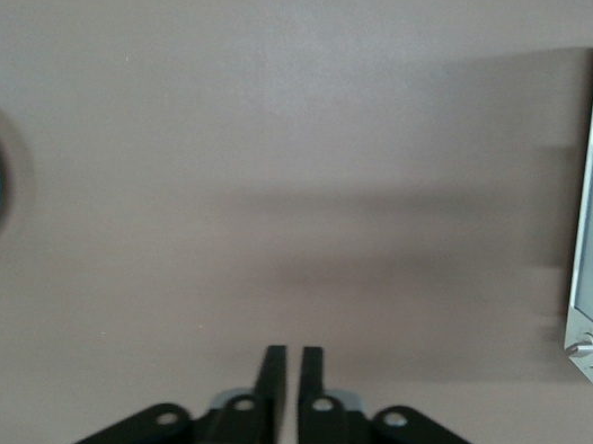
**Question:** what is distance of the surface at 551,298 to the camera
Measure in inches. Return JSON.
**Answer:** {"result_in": 20.8}

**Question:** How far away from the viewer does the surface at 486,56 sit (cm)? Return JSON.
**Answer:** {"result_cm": 47.1}

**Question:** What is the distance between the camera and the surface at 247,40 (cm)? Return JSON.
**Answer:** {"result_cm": 49.3}

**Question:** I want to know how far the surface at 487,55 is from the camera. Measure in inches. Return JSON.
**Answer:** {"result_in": 18.5}

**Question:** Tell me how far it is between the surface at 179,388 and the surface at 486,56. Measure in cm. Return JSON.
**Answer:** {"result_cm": 57.2}

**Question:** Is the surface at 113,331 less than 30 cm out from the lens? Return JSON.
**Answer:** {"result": false}

